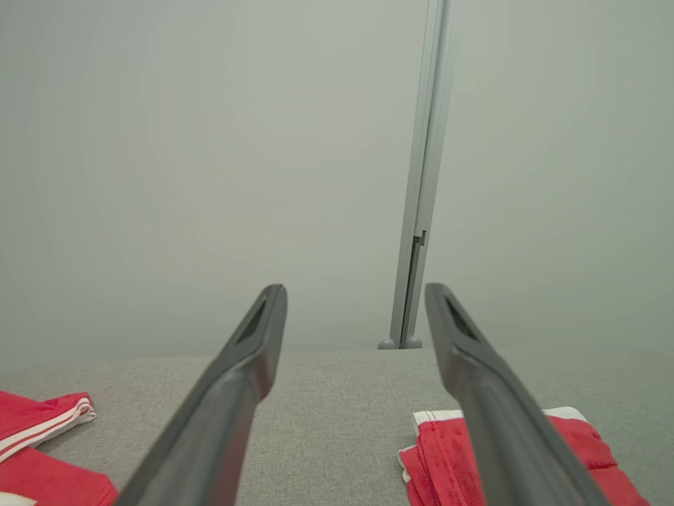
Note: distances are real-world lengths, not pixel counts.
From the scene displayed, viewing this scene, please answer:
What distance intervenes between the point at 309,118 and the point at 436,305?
63.5 centimetres

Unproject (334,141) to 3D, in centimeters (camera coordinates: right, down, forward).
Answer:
(-0.4, -21.6, 68.0)

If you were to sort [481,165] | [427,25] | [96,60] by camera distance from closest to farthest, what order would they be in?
[96,60]
[427,25]
[481,165]

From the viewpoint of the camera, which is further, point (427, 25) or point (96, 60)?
point (427, 25)

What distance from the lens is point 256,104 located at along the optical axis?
639 mm

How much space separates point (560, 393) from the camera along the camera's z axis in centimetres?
40.8

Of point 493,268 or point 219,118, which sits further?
point 493,268

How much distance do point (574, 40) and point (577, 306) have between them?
627 mm

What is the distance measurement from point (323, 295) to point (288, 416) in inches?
16.02

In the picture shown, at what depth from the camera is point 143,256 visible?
673 millimetres

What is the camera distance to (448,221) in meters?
0.768

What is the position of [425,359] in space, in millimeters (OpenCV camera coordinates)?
(126, 153, 494)

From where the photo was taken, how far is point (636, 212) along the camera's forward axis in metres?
0.798

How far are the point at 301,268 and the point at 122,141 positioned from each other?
1.276 ft

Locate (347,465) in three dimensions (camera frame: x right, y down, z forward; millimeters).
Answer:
(9, 179, 296)

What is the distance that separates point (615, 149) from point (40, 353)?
128.9 cm

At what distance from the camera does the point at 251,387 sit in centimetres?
7.9

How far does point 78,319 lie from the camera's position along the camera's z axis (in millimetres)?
682

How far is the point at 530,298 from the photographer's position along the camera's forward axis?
0.837 m

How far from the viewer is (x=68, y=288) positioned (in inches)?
26.15

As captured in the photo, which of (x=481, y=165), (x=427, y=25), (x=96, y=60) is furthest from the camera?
(x=481, y=165)

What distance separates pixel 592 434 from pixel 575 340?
2.450 feet

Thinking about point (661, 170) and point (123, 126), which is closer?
point (123, 126)
